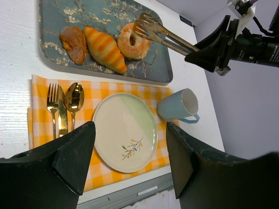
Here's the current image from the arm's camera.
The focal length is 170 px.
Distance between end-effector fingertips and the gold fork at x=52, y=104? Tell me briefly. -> Roughly 27.1 cm.
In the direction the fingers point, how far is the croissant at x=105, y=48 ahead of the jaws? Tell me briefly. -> Close to 30.5 cm.
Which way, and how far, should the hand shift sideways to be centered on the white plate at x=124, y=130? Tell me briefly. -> 2.7 cm left, approximately.
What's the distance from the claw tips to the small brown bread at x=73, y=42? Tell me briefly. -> About 34.5 cm straight-line.
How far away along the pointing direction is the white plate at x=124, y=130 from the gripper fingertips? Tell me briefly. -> 15.5 cm along the approach axis.
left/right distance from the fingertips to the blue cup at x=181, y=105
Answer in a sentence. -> That's 12.9 cm right.
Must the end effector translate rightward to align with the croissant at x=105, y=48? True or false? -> False
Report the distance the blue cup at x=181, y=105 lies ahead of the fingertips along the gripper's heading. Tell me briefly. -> 22.4 cm in the pointing direction.
